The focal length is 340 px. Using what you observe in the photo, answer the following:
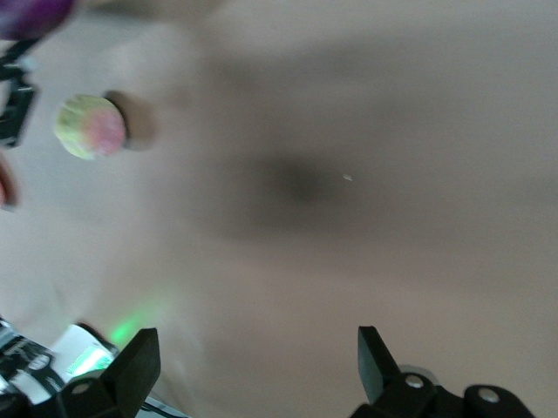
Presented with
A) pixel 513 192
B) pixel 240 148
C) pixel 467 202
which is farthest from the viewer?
pixel 240 148

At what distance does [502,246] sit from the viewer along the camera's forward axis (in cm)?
29.3

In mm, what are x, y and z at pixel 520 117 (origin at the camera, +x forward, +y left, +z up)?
(243, -174, 67)

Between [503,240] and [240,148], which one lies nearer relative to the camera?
[503,240]

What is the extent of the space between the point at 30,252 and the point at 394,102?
0.897m

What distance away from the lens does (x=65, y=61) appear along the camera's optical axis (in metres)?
0.428

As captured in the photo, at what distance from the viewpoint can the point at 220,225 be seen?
0.447 m

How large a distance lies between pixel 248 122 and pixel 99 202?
0.344m

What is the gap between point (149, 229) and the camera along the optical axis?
525mm

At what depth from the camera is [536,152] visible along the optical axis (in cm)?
24.9

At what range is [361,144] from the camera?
30.8 cm

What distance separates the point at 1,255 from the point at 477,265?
3.683 feet

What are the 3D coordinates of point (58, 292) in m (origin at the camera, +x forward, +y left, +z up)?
(0.846, 0.563, -0.207)

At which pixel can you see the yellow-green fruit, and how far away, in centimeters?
(90, 126), 38.7 centimeters

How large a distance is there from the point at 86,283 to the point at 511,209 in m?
0.789

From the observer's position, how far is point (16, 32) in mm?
289

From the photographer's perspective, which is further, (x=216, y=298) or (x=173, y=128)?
(x=216, y=298)

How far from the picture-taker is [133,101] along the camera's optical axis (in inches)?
16.12
